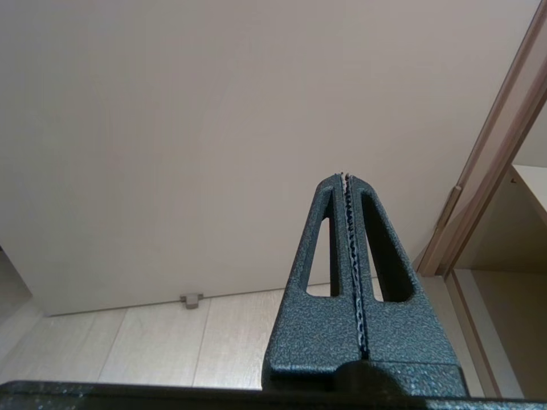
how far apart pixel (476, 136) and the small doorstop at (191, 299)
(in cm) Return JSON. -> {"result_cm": 69.8}
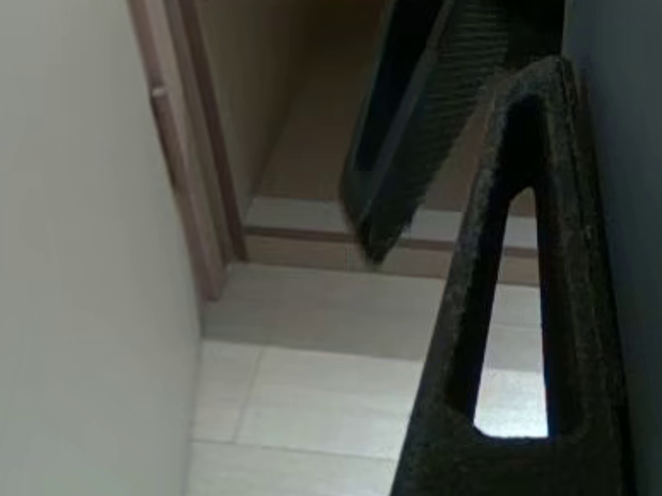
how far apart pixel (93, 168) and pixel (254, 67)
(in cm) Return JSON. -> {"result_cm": 46.9}
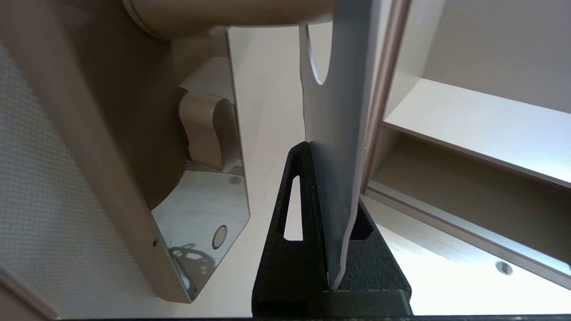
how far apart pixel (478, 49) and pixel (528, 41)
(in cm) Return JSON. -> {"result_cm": 15.7}
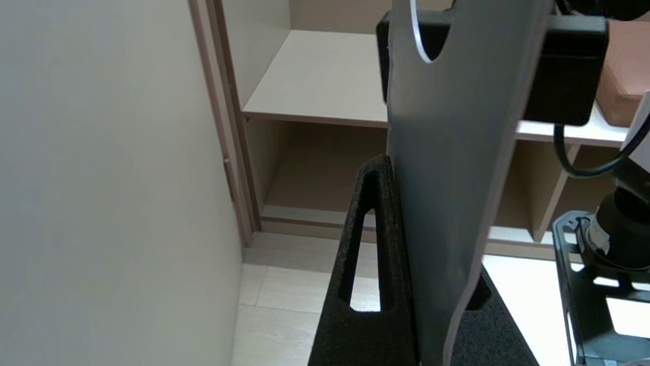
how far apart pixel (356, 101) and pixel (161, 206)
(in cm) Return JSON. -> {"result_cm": 61.8}
